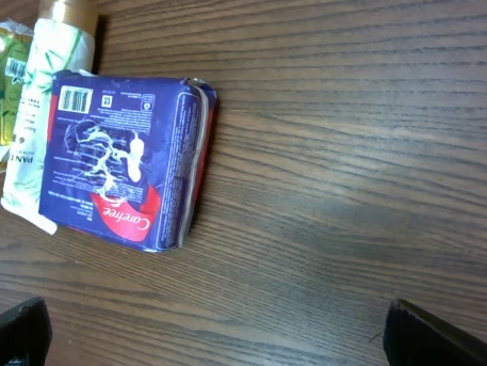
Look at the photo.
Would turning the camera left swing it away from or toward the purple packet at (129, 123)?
Toward.

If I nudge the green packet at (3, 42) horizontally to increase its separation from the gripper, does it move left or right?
Left.

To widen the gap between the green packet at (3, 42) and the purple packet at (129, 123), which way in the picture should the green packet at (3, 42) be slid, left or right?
Left.

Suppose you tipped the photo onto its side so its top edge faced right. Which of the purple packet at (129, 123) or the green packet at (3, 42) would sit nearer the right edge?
The green packet.

